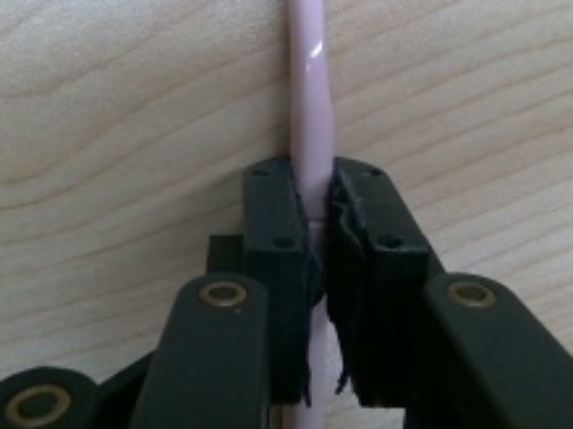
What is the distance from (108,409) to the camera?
0.063 metres

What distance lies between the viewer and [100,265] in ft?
0.342

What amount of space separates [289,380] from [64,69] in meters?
0.063

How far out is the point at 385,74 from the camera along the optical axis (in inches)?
4.15

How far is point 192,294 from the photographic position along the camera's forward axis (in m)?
0.073

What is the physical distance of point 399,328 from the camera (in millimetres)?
80

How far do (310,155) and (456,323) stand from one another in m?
0.038

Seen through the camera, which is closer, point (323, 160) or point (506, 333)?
point (506, 333)

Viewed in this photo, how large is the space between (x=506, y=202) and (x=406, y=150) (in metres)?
0.024

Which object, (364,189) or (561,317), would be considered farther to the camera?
(561,317)

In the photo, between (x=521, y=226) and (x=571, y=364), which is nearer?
(x=571, y=364)

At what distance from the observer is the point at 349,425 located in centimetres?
11.7

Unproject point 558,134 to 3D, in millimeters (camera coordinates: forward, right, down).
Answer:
(115, 54, -16)

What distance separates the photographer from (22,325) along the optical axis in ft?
0.342

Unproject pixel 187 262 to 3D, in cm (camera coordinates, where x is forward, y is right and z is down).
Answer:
(10.7, -1.9, 0.9)

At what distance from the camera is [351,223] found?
0.275ft

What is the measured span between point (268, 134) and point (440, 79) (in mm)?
34
